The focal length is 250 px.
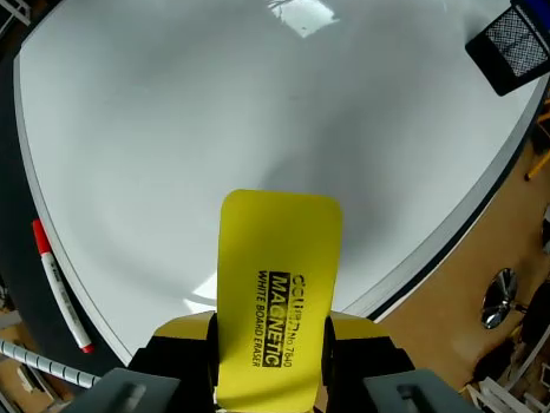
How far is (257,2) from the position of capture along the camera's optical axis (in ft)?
0.575

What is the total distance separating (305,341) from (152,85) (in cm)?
21.2

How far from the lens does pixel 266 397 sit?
94 mm

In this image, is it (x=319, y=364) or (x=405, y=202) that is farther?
(x=405, y=202)

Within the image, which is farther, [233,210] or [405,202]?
[405,202]

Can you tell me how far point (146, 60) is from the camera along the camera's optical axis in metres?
0.174

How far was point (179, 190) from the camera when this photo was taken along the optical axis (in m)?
0.170

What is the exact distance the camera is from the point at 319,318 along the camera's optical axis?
9.8cm

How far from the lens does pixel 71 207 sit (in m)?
0.170

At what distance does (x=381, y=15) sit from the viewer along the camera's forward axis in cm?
17.5

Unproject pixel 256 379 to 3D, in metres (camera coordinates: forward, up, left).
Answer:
(0.095, -0.080, 0.008)

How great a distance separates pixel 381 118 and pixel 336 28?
93 mm

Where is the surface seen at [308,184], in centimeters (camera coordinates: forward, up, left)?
(17.1, 1.5, -2.3)

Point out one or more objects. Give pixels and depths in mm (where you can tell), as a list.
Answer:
- whiteboard (242,71): 173 mm
- holder (512,46)
- eraser (279,297): 97 mm

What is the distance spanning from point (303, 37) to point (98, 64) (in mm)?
203

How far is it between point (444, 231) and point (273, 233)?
0.159m

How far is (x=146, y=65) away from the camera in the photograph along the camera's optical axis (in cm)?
17.4
